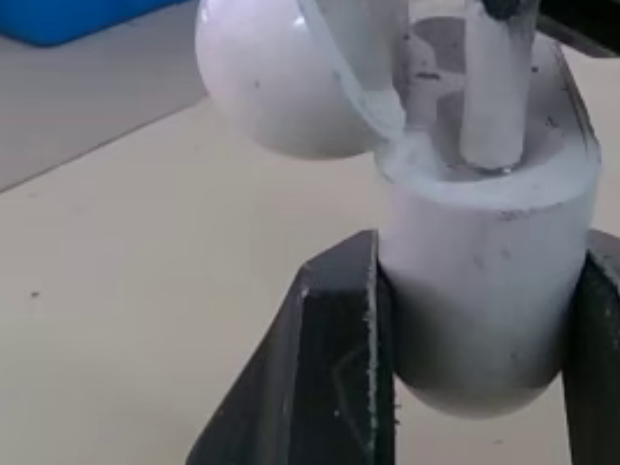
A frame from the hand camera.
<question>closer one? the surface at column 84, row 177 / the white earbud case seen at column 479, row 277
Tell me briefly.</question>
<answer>The nearer one is the white earbud case seen at column 479, row 277.</answer>
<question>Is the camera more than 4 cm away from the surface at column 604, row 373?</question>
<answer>yes</answer>
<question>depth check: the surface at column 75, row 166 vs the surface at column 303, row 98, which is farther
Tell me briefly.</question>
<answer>The surface at column 75, row 166 lies farther out.</answer>
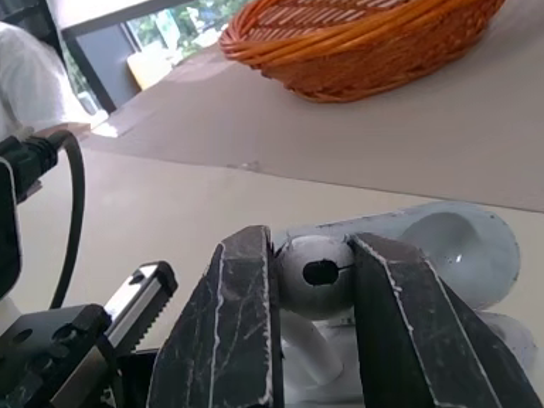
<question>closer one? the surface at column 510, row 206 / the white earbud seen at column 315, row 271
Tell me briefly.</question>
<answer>The nearer one is the white earbud seen at column 315, row 271.</answer>
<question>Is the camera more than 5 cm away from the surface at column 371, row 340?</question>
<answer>yes</answer>
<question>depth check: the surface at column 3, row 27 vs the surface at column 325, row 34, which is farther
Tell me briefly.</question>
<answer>The surface at column 3, row 27 lies farther out.</answer>
